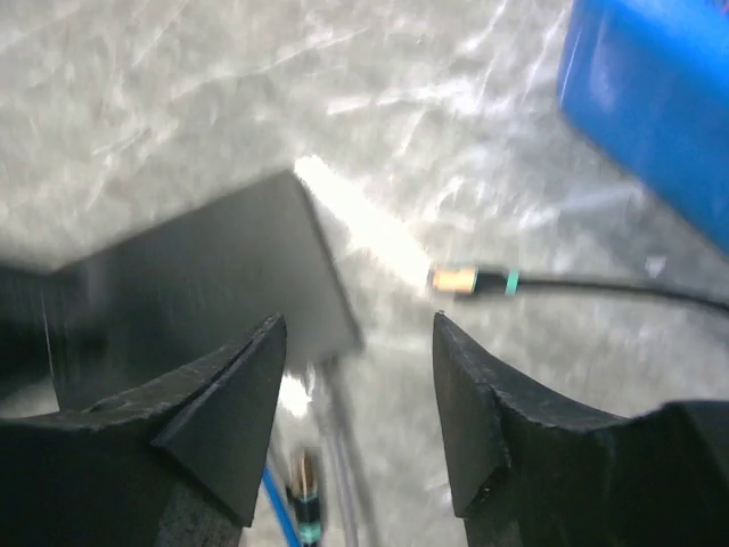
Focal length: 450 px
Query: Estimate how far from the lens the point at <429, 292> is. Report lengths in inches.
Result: 9.5 in
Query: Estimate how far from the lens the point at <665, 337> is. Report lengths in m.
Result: 0.226 m
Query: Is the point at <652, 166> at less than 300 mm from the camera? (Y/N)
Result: Y
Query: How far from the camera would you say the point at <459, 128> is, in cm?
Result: 25.1 cm
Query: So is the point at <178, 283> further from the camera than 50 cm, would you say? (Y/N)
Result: N
